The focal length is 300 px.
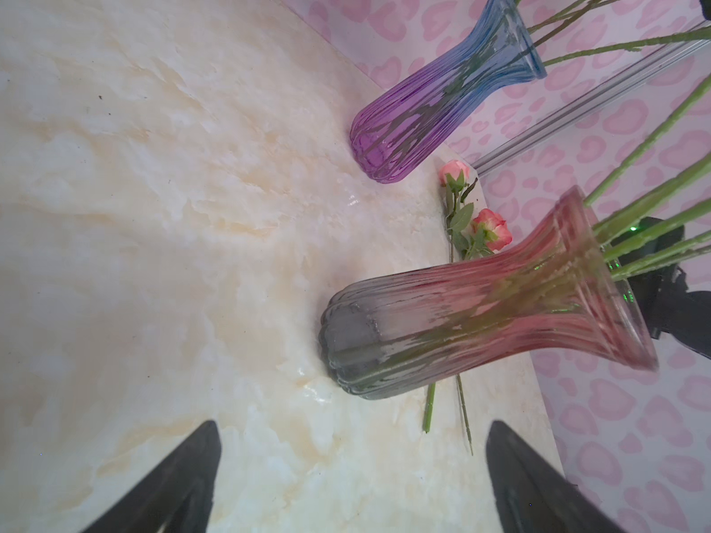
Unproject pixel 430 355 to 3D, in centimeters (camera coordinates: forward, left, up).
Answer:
(21.9, -5.4, -6.1)

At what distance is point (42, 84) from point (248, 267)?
169 mm

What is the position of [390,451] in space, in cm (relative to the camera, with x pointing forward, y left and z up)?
(29.8, -3.4, -17.1)

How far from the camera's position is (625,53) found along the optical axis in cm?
60.9

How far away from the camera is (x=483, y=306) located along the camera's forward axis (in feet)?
0.639

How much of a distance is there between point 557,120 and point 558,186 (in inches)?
5.80

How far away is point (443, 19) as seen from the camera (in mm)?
506

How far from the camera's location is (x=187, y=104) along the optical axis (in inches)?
10.27

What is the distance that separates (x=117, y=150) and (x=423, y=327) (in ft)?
0.812

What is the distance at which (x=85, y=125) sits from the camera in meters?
0.200

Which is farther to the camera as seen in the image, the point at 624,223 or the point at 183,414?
the point at 183,414

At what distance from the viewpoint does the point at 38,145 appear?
179 millimetres

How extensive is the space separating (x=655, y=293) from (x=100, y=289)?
0.507 metres

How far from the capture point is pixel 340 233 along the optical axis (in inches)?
13.77

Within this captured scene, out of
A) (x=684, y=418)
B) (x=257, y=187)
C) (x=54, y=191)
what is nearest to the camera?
(x=54, y=191)

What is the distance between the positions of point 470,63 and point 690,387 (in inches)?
25.72

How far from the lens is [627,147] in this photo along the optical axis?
25.57 inches

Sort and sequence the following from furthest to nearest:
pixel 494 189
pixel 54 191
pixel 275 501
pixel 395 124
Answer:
pixel 494 189 > pixel 395 124 > pixel 275 501 > pixel 54 191

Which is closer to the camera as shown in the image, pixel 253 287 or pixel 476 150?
pixel 253 287

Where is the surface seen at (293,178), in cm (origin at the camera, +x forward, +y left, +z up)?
(32.4, 6.8, 8.9)

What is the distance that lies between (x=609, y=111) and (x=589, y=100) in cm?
5.0

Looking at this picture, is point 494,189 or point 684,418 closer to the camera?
point 684,418

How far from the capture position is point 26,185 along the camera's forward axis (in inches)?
6.69
